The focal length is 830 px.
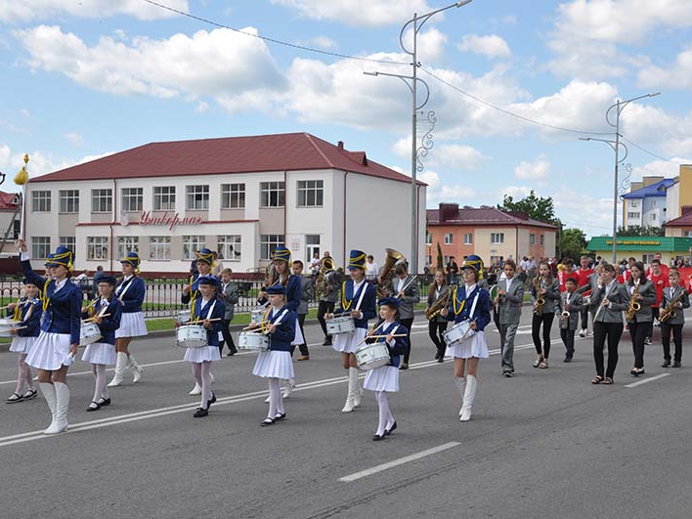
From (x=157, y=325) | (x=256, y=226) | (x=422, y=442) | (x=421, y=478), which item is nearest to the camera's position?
(x=421, y=478)

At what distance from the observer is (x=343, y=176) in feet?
178

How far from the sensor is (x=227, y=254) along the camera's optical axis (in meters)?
57.1

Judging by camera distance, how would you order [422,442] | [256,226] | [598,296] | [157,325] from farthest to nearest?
[256,226] > [157,325] > [598,296] > [422,442]

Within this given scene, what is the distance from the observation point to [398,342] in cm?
885

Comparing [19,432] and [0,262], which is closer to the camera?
[19,432]

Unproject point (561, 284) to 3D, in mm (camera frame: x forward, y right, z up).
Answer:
(17694, 4600, -542)

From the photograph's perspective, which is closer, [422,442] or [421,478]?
[421,478]

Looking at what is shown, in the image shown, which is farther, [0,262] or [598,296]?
[0,262]

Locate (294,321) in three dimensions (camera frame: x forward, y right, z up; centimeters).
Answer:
(943, -59, -70)

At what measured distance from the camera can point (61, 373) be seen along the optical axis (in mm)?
8837

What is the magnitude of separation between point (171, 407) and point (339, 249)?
43.7m

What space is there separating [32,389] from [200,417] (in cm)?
285

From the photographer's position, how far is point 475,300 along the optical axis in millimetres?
10023

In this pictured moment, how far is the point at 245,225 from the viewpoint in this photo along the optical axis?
2211 inches

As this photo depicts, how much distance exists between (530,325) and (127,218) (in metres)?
42.4

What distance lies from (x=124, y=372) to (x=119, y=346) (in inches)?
62.5

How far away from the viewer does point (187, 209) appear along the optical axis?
5873 centimetres

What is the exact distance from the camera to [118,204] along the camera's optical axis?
61.0 metres

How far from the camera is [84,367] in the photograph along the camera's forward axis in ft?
46.6

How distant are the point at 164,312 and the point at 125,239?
3597 cm

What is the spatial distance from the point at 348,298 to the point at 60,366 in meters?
3.88

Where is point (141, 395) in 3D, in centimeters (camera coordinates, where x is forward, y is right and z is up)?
(1137, -282, -187)
